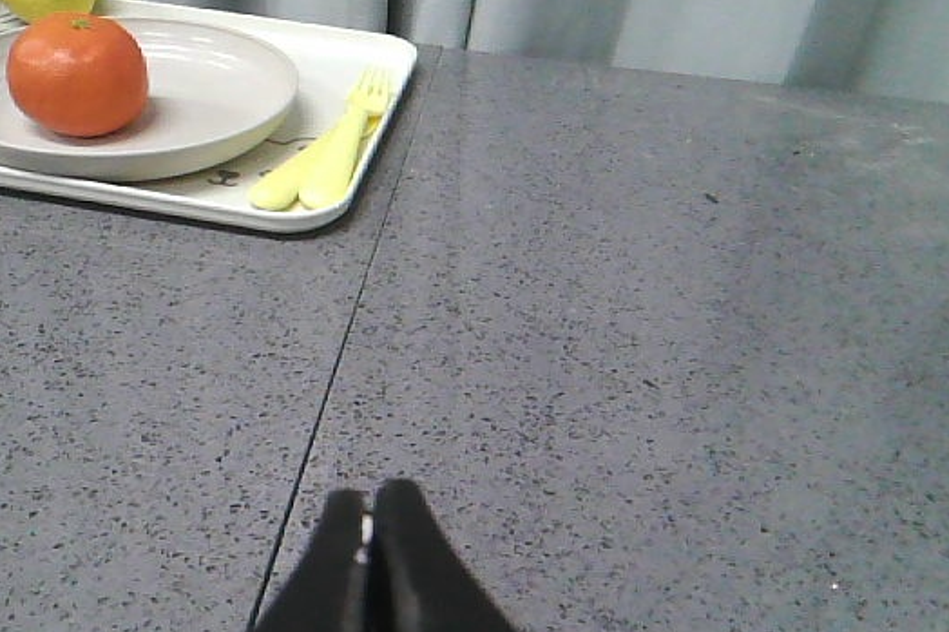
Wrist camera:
the orange at pixel column 76, row 67 width estimate	0.07 meters
deeper of the orange at pixel column 76, row 67 and the plate at pixel column 221, row 87	The plate
straight-line distance the orange at pixel column 76, row 67 to the plate at pixel column 221, row 87	0.12 meters
